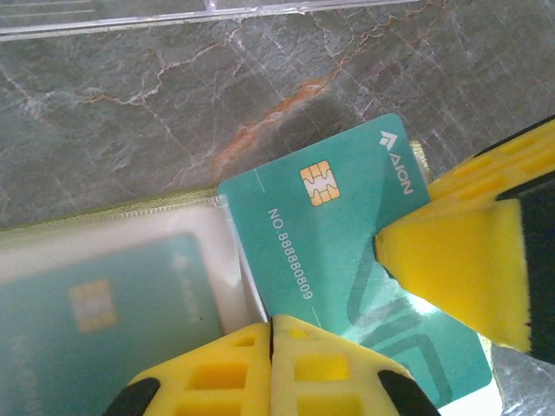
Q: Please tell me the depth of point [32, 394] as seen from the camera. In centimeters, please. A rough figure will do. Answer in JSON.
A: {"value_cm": 7}
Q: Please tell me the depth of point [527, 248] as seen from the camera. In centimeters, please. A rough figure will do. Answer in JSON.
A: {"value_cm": 6}
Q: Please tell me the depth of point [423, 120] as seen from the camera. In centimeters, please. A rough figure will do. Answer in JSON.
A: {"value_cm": 14}
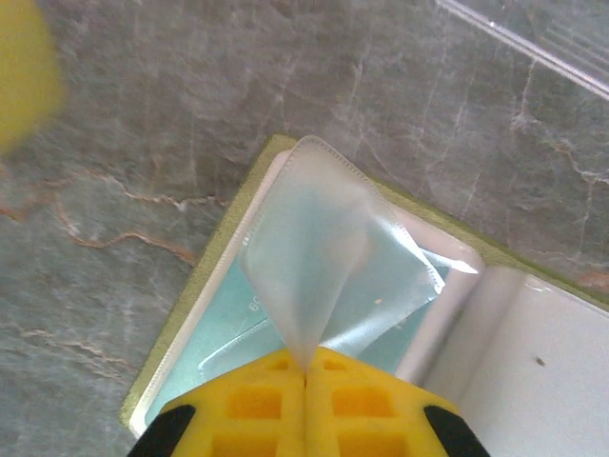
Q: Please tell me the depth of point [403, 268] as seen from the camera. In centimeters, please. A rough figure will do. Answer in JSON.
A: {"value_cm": 10}
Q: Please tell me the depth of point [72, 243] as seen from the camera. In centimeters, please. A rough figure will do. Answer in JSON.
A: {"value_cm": 13}
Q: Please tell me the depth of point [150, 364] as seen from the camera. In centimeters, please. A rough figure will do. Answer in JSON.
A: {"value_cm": 12}
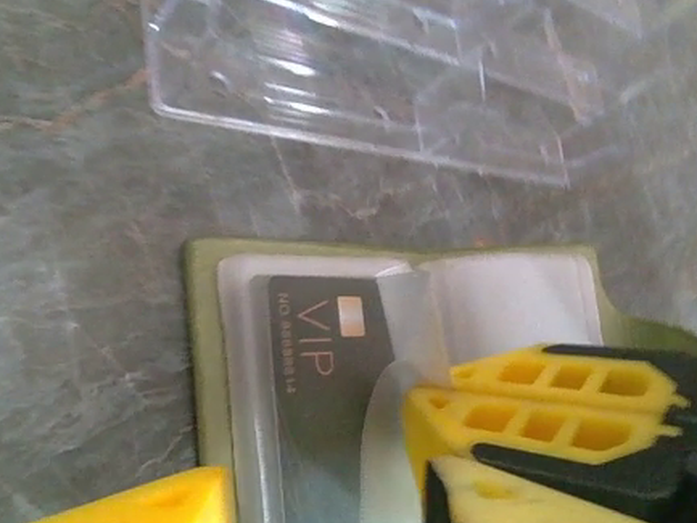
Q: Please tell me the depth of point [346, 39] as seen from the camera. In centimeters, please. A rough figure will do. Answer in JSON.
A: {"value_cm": 21}
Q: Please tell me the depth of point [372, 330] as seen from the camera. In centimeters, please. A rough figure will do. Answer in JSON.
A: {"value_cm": 18}
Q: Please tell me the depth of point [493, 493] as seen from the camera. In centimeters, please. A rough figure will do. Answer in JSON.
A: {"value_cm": 8}
